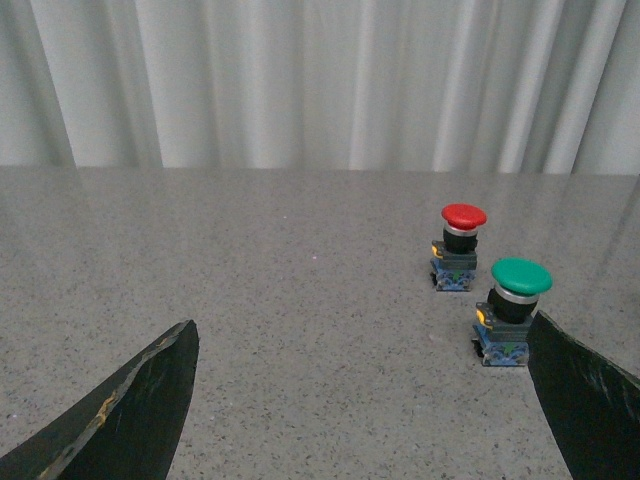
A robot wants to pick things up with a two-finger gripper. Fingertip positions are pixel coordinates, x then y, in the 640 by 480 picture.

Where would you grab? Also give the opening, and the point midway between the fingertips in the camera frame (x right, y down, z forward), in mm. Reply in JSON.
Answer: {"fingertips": [[468, 295], [558, 322]], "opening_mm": 59, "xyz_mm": [134, 43, 277]}

